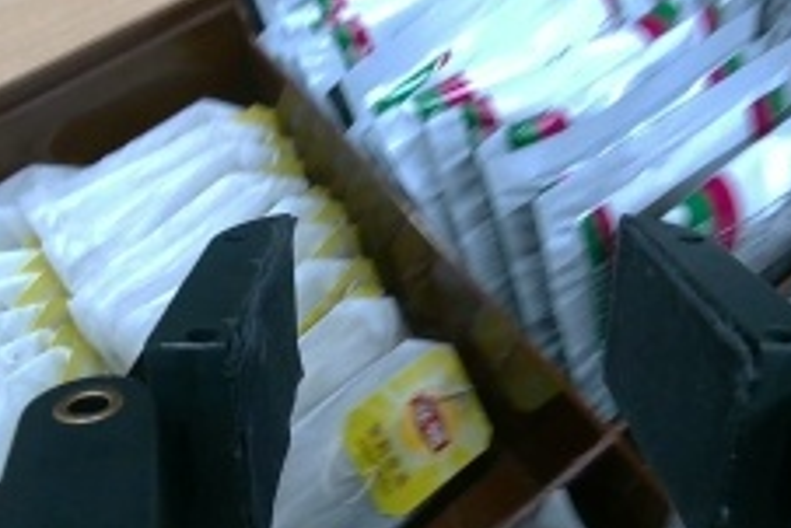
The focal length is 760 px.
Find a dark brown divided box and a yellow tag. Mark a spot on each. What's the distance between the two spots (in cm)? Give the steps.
Dark brown divided box: at (78, 106), depth ≈ 16.5 cm
Yellow tag: at (414, 435), depth ≈ 16.2 cm
Difference in the image plane ≈ 10.2 cm
Depth difference = 16.5 − 16.2 = 0.3 cm
Distance = √(difference in the image plane² + depth difference²) = √(10.2² + 0.3²) = 10.2 cm
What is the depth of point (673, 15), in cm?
17.6
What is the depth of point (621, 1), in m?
0.18
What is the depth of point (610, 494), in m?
0.14
